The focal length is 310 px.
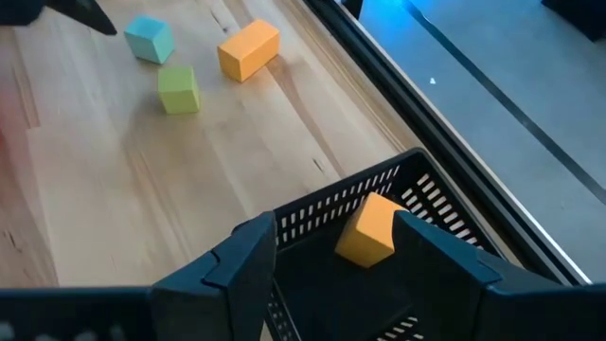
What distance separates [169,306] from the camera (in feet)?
0.137

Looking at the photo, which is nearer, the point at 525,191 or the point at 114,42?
the point at 114,42

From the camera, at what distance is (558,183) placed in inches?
56.76

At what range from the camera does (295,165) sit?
279 mm

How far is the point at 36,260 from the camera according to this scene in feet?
0.704

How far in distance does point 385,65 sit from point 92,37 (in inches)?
12.18

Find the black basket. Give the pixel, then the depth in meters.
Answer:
[350, 201], 0.240 meters

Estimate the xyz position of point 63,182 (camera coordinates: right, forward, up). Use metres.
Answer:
(-0.196, 0.243, -0.009)

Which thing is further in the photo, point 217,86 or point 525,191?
point 525,191

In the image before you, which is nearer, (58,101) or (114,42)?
(58,101)

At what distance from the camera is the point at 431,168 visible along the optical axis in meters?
0.231

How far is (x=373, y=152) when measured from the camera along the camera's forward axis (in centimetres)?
29.7

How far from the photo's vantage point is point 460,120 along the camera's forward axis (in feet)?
5.054

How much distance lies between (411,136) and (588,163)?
5.820ft

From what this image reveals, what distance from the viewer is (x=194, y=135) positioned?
279 mm

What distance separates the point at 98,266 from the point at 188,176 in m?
0.090

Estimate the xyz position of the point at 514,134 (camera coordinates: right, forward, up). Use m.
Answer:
(1.040, 1.547, 0.186)

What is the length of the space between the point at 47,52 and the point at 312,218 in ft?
1.019
